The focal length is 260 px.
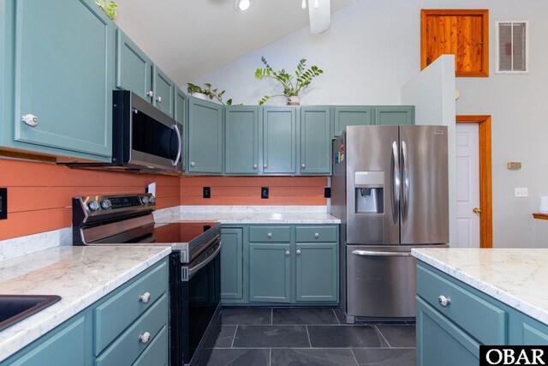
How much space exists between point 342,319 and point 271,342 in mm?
711

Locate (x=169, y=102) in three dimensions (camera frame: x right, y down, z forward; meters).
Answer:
(-0.84, -0.65, 2.10)

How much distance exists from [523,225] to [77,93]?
448cm

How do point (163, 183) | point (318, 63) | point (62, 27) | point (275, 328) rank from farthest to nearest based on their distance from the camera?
point (318, 63)
point (163, 183)
point (275, 328)
point (62, 27)

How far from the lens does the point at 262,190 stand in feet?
10.2

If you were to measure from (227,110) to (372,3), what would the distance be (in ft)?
7.30

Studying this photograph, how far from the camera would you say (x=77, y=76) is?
1089 mm

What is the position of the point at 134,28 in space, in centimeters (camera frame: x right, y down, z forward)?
(-103, -114, 193)

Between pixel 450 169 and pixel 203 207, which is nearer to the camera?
pixel 450 169

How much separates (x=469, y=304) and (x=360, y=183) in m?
1.43

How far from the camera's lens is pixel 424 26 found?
3.20 metres

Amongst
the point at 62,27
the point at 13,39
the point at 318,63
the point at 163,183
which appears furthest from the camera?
the point at 318,63

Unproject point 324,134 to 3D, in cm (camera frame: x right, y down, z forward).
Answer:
(53, -52, 278)

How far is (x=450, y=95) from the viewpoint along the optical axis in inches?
90.6

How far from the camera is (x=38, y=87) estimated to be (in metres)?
0.90

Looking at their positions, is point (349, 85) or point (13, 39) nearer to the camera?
point (13, 39)

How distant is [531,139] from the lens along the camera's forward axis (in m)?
3.21

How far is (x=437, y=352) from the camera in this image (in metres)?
1.06

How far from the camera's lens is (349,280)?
2.28 metres

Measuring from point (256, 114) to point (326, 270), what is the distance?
5.65 ft

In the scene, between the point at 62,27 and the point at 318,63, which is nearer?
the point at 62,27

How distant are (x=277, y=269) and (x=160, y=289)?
140 cm

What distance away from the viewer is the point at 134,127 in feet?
4.60
